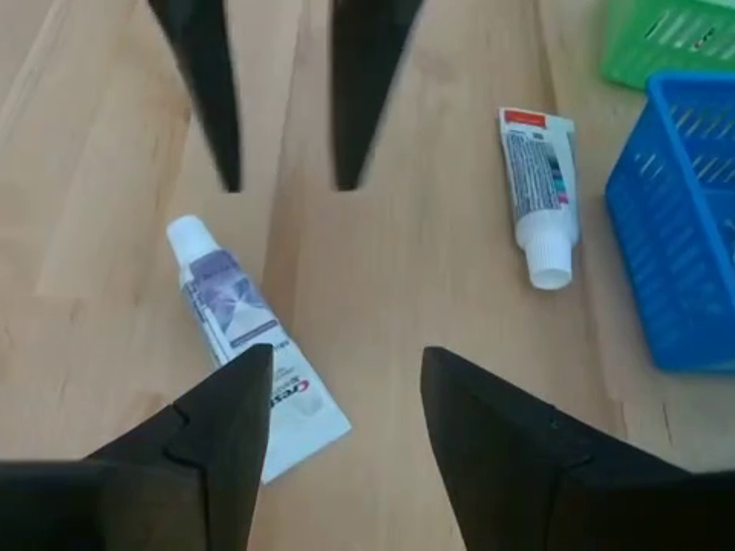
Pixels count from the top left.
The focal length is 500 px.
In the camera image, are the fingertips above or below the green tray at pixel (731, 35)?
below
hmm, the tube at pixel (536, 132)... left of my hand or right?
right
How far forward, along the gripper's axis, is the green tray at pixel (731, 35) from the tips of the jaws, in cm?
14.5 centimeters
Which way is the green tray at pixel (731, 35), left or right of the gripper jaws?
right
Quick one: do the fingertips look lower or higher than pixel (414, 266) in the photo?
lower
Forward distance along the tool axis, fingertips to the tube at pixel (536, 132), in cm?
15.4 centimeters
